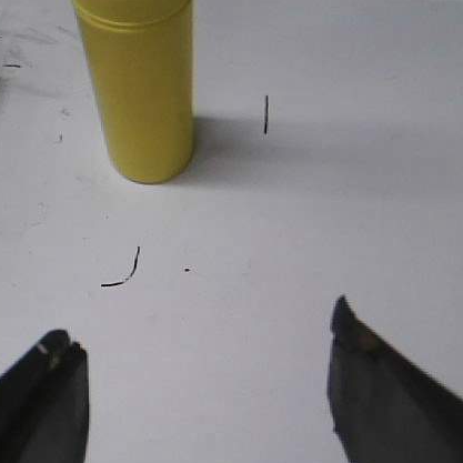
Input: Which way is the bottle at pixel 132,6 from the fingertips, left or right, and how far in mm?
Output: 33 to the left
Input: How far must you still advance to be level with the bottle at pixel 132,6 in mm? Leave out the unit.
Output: 177
